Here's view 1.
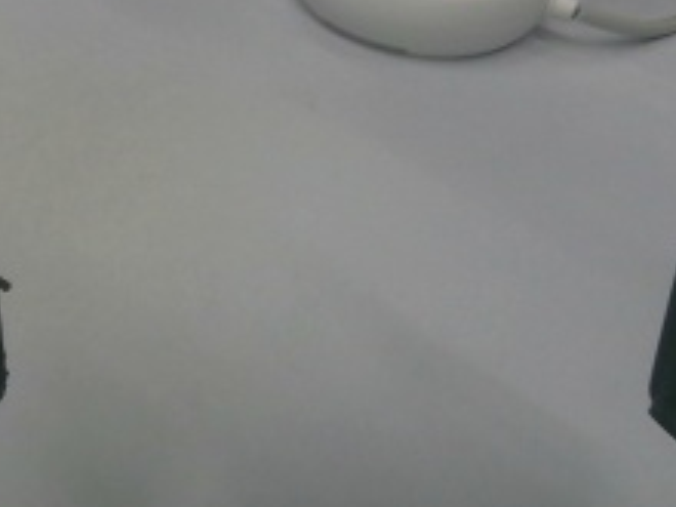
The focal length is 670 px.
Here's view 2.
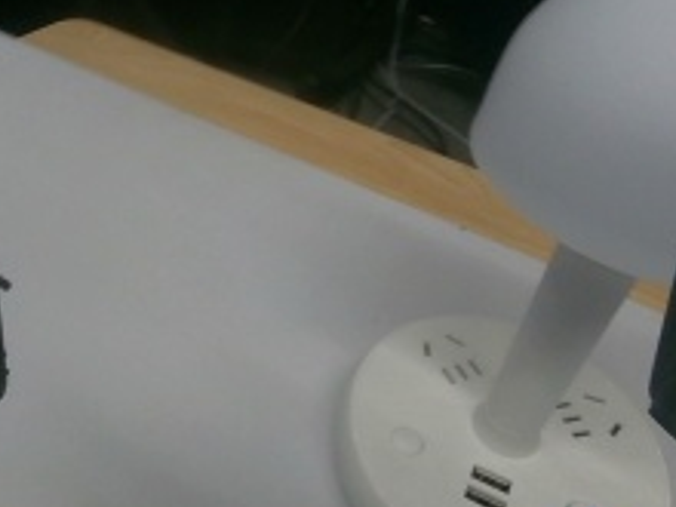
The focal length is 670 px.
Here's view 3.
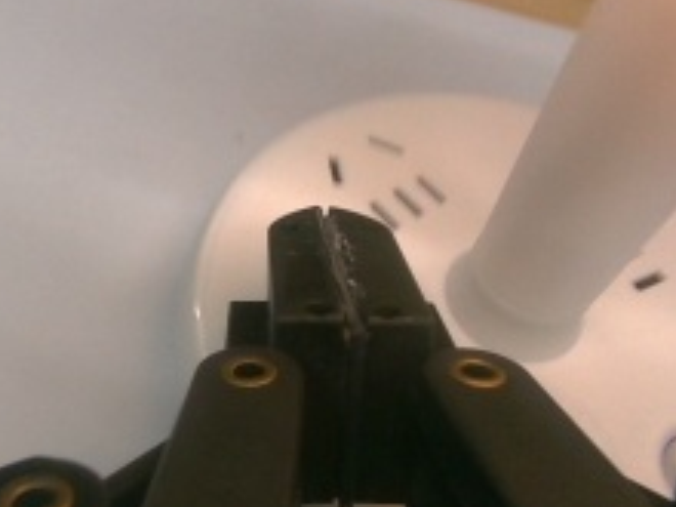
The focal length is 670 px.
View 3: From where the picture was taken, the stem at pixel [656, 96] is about 7.8 cm away.
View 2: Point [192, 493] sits 24.3 cm from the camera.
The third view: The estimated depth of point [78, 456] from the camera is 12.4 cm.
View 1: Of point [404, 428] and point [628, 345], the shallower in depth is point [404, 428].
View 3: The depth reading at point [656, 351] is 12.3 cm.
